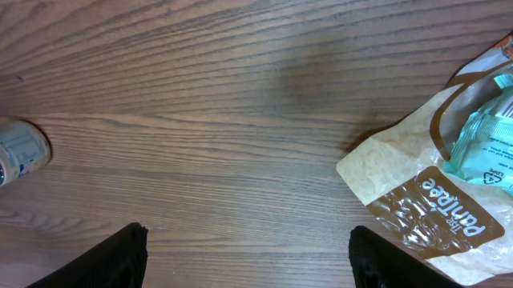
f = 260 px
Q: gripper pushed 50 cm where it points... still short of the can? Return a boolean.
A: False
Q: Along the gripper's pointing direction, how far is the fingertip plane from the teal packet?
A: 8 cm.
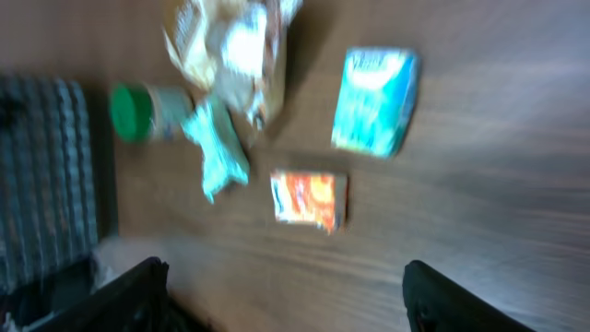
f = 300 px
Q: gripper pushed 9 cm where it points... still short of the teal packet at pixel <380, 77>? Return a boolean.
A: True
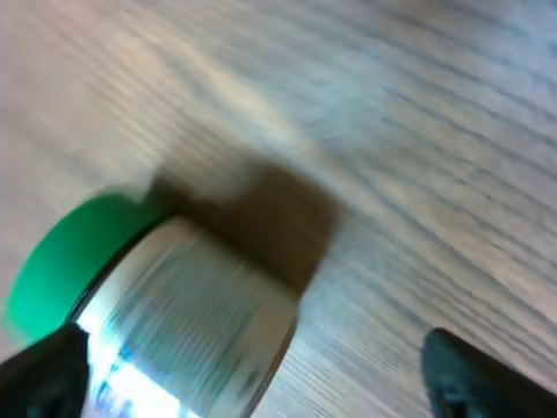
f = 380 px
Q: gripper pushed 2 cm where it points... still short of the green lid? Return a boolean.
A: True
